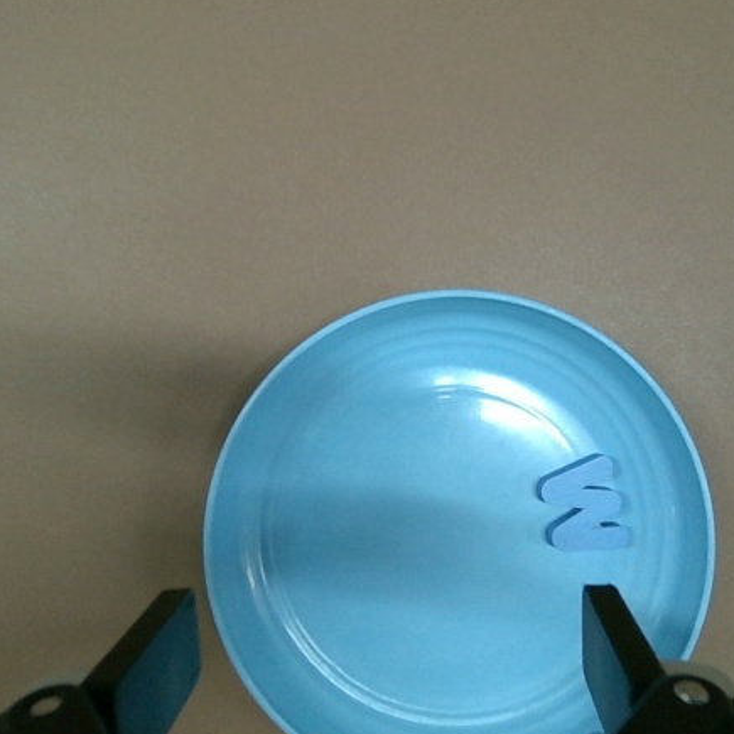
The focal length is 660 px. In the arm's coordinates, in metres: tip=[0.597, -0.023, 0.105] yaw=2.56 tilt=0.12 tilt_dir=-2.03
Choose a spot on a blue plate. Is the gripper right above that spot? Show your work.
Blue plate: at (397, 490)
Spot straight below the gripper: (409, 503)
Gap right in the image ≈ -0.005 m
Gap up in the image ≈ 0.005 m
Image right, in the arm's axes = (cos(yaw), sin(yaw)) = (cos(2.56), sin(2.56)) = (-0.836, 0.549)
Image up, in the arm's axes = (-sin(yaw), cos(yaw)) = (-0.549, -0.836)
Move = gap right × image right + gap up × image up = -0.005 × (-0.836, 0.549) + 0.005 × (-0.549, -0.836) = (0.001, -0.007) m
New position = tip + move = (0.597, -0.023) + (0.001, -0.007) = (0.598, -0.030) m
Distance to move = √(0.001² + (-0.007)²) = 0.007 m
Lined up (within 0.02 m)? 0.007 < 0.02, so yes
